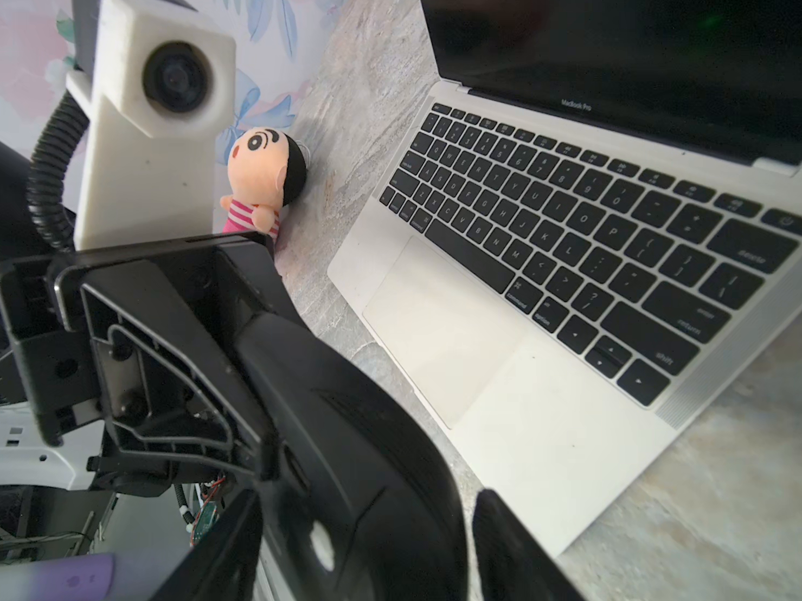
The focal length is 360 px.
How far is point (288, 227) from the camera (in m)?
0.533
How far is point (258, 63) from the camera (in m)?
0.612
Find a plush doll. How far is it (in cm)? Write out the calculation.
Pixel: (265, 161)
Endpoints: (228, 176), (301, 190)
Size in the image = √((301 − 228)² + (190 − 176)²) = 74 px
True size ≈ 9.7 cm
Depth = focal length × true size / size in the image = 360 × 9.7 / 74 = 47.2 cm
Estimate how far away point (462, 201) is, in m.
0.302
